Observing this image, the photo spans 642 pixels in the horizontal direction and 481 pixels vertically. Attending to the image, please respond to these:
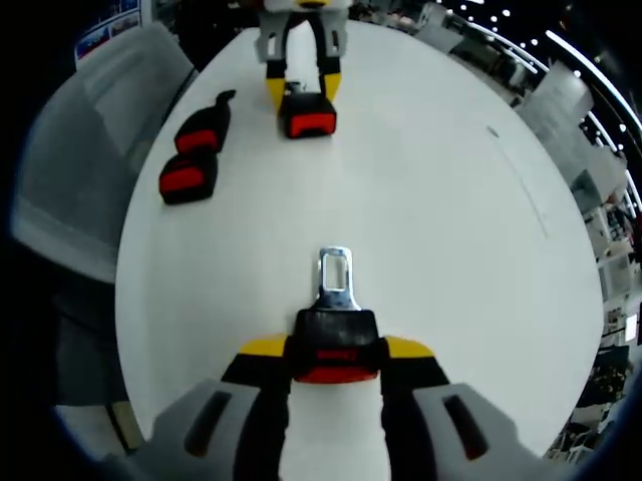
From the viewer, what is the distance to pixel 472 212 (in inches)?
7.69

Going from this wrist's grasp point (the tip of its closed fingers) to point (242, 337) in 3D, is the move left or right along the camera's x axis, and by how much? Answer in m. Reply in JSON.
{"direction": "left", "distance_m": 0.060}

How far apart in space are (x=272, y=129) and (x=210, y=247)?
14.2cm

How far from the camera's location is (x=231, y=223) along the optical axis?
153 millimetres

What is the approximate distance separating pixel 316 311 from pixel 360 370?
4.4cm

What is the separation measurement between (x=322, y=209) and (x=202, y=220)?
0.327 ft

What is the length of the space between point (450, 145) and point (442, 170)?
0.07 meters

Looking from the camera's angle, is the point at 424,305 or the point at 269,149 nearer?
the point at 424,305

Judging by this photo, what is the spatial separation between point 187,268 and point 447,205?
0.801ft

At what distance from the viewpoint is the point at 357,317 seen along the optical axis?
121 millimetres

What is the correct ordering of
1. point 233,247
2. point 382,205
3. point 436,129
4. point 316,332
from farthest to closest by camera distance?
point 436,129
point 382,205
point 233,247
point 316,332

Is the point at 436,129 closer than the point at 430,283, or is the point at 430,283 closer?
the point at 430,283

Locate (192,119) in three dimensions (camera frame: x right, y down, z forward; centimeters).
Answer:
(-13.9, -13.0, 15.8)

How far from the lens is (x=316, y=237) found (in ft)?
0.52

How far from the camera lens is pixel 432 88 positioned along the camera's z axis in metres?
0.34

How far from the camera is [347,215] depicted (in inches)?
6.65

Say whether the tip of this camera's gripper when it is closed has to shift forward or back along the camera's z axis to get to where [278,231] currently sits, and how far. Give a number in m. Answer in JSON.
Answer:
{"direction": "forward", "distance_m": 0.030}

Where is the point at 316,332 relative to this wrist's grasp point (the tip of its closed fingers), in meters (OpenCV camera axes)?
(-0.010, -0.013, -0.012)

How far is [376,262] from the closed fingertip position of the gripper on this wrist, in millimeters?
67

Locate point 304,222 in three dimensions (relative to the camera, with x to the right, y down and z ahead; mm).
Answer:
(-17, -17, 162)

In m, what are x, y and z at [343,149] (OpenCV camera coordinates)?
(0.017, -0.097, 0.200)

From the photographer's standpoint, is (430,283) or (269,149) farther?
(269,149)

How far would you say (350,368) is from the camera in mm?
102

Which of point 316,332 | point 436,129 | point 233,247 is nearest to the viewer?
point 316,332

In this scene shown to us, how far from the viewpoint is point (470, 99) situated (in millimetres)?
387

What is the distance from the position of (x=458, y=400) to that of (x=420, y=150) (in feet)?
0.82

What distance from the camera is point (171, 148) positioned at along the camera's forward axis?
17.8 centimetres
